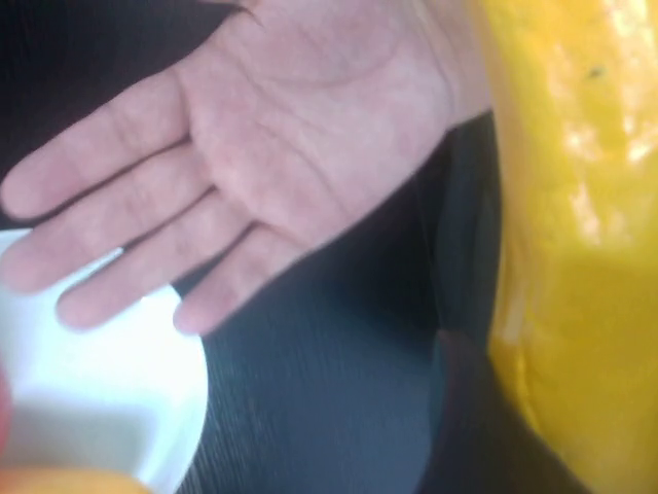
distant one of the point at x=123, y=371, the point at x=297, y=328:
point at x=297, y=328
the point at x=378, y=315 z distance from camera (centimetres):
48.5
closer to viewer the point at x=391, y=329 vs the plate at x=104, y=391:
plate at x=104, y=391
direct distance the point at x=123, y=371–the plate at x=104, y=391 (centimetres):
1.5
depth order the point at x=23, y=40 vs the point at x=209, y=357 - farther:
point at x=209, y=357
